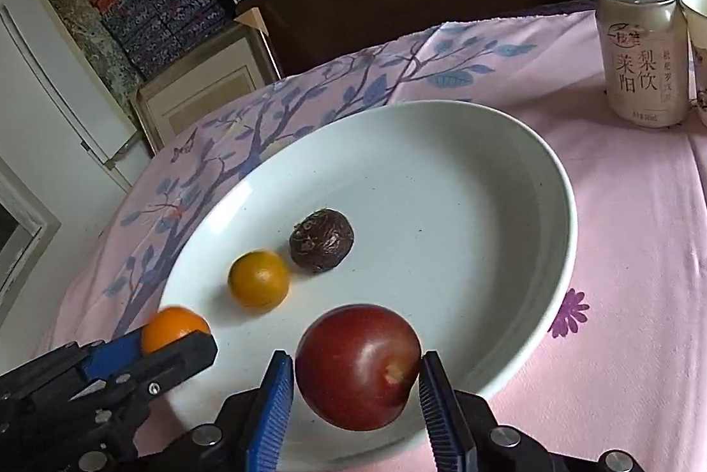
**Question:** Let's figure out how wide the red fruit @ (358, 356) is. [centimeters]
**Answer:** 3.7 cm

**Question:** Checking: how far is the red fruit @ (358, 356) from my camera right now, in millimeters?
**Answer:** 112 mm

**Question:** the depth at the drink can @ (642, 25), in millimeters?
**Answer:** 150 mm

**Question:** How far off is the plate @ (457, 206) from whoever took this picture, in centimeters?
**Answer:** 22.5 cm

